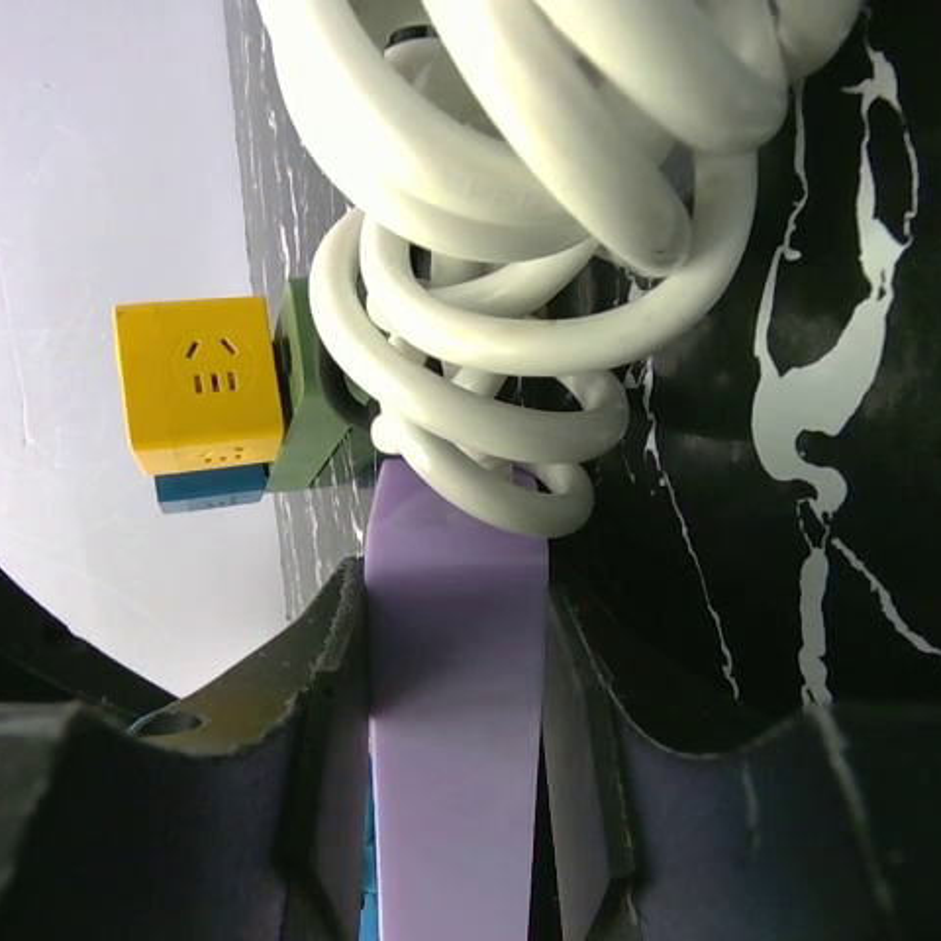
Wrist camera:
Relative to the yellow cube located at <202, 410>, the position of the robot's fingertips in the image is lower.
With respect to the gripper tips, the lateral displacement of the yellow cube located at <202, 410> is 0.102 m to the left.
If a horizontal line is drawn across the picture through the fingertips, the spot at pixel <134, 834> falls below it.
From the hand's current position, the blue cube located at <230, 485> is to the left.
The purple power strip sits 0.024 m from the gripper's fingertips.
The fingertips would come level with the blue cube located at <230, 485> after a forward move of 0.193 m.
